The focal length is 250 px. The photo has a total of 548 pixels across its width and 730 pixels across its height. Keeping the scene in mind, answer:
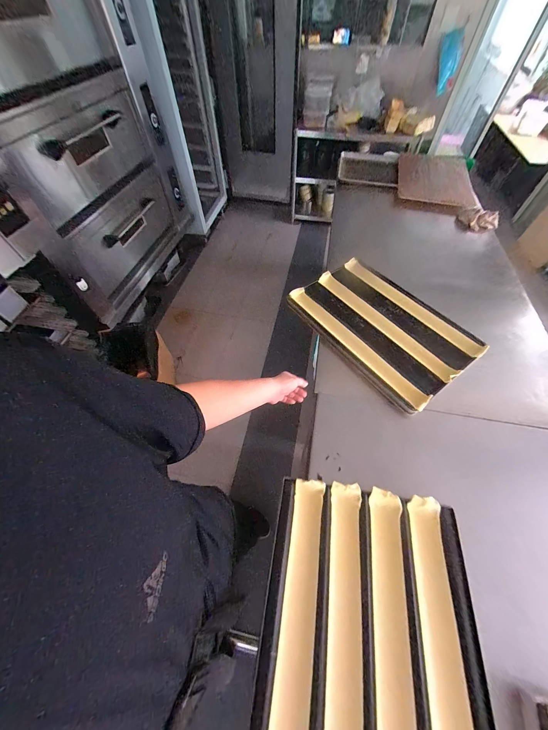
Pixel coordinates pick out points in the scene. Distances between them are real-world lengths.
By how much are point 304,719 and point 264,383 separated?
0.635 metres

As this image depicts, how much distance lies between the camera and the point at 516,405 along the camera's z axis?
843 mm

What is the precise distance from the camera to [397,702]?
20.16 inches

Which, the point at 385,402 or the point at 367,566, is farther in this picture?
the point at 385,402

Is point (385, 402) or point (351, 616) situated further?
point (385, 402)

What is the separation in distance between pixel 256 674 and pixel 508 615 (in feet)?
1.836

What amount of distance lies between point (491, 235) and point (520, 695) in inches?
64.81

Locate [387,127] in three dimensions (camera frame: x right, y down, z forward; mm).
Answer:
(924, -1927, 2066)

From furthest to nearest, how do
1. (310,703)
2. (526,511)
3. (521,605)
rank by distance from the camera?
1. (526,511)
2. (521,605)
3. (310,703)

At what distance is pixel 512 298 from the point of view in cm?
107.5

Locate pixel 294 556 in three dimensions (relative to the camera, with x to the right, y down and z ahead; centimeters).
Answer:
(4.8, 44.6, 59.4)

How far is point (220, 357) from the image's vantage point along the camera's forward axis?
2.053 metres

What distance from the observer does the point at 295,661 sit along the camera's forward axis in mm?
520

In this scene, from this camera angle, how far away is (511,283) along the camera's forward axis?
3.635 ft

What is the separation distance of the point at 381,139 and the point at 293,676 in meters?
3.086

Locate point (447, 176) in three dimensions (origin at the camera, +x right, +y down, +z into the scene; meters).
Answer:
(1.077, -1.170, 1.576)

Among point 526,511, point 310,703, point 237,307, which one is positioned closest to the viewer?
point 310,703

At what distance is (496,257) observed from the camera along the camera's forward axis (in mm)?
1226

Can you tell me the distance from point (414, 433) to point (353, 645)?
52.8 centimetres

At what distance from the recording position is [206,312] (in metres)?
1.987

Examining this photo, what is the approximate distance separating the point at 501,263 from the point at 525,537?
1.154 metres

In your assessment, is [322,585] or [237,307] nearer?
[322,585]

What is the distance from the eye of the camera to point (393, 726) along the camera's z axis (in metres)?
0.491
